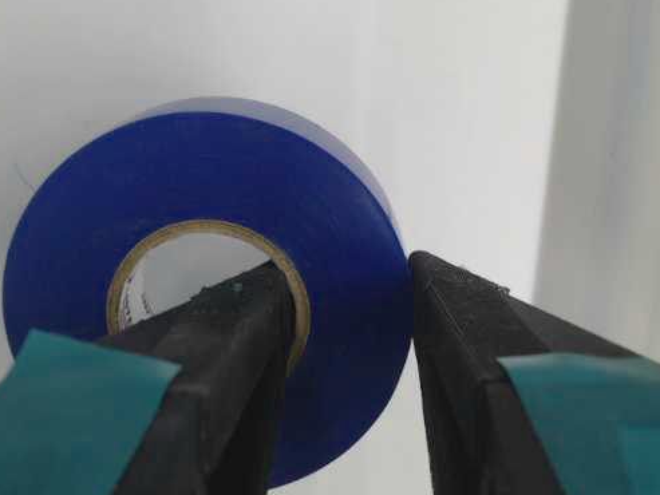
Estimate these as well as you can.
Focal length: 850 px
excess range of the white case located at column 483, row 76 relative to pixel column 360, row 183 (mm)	49
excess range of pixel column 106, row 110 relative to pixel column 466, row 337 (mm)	99
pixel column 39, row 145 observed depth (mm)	203
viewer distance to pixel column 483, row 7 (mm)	188
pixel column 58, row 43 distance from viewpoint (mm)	198
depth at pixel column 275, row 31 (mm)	193
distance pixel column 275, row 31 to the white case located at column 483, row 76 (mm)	48
